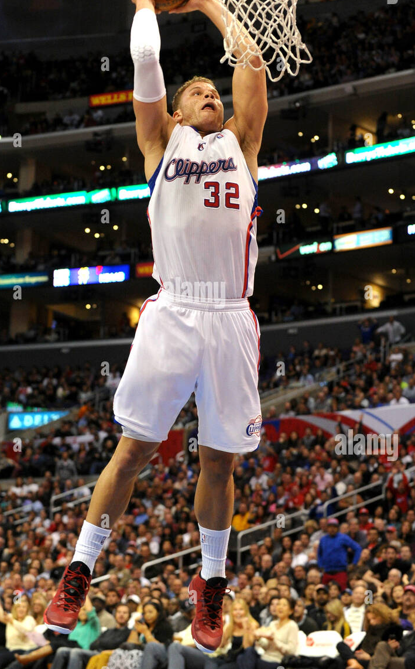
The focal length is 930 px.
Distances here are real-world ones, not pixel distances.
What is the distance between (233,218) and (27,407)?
76.1ft

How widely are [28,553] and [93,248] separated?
72.0 feet

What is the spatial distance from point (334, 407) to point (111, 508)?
15185mm

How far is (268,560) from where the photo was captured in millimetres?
12042

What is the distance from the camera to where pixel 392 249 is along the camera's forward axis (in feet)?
90.1

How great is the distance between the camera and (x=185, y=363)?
416 centimetres

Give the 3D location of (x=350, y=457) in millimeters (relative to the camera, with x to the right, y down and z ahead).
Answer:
(2507, 2152, 16416)

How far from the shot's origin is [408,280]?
30.3 m

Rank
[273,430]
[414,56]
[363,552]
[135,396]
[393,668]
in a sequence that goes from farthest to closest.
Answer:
1. [414,56]
2. [273,430]
3. [363,552]
4. [393,668]
5. [135,396]

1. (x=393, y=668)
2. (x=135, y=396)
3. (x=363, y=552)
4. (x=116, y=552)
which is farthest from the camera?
(x=116, y=552)

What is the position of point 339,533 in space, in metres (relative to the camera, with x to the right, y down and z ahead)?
(1.67, 2.52, 11.83)

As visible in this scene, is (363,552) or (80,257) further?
(80,257)

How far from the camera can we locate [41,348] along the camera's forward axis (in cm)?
3078

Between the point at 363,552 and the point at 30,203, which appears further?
the point at 30,203

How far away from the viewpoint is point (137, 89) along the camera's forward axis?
4.25m

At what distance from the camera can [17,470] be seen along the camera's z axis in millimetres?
21348

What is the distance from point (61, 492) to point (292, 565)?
800 centimetres

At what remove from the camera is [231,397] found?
4.23 m

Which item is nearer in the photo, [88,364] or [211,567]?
[211,567]

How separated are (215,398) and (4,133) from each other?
99.6 feet

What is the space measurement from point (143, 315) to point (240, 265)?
51cm

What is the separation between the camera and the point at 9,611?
470 inches

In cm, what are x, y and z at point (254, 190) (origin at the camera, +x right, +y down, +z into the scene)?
(23, -70, 448)
